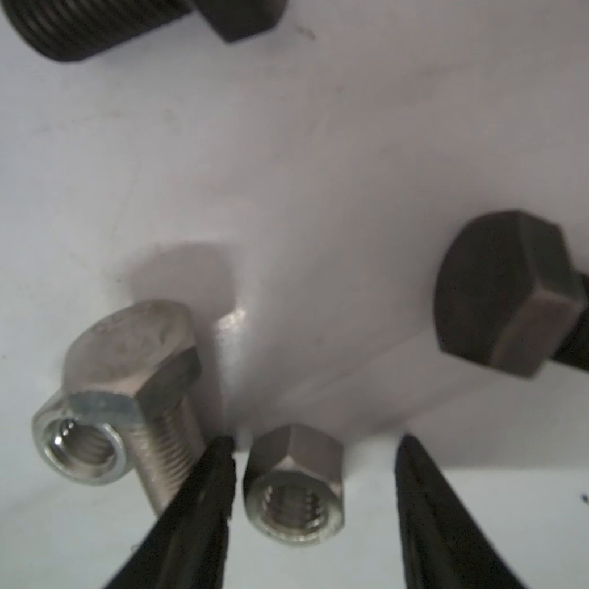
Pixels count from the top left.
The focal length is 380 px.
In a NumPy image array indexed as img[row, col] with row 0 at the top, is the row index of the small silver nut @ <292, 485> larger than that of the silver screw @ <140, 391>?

Yes.

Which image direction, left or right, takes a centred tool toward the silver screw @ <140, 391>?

Left.

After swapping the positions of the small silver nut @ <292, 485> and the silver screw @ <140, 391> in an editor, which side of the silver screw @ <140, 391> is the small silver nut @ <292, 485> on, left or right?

Left.

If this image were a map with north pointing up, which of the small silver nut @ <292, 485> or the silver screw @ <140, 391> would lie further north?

The silver screw.

